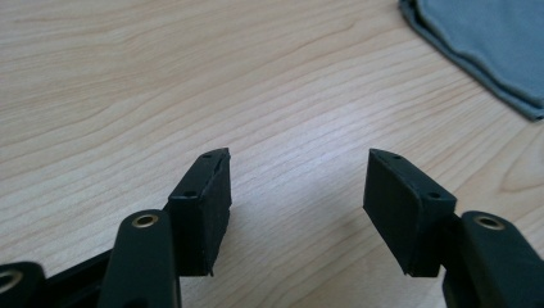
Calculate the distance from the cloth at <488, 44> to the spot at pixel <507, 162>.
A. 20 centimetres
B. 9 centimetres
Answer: B. 9 centimetres
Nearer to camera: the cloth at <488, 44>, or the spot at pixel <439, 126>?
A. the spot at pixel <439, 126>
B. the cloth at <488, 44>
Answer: A. the spot at pixel <439, 126>
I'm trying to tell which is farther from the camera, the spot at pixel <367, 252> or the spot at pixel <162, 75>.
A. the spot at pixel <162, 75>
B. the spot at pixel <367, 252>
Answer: A. the spot at pixel <162, 75>
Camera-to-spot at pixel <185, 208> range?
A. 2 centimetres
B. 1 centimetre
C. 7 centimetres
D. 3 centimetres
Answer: C. 7 centimetres
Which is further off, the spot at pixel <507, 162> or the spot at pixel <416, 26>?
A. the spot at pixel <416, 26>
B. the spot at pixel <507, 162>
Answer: A. the spot at pixel <416, 26>
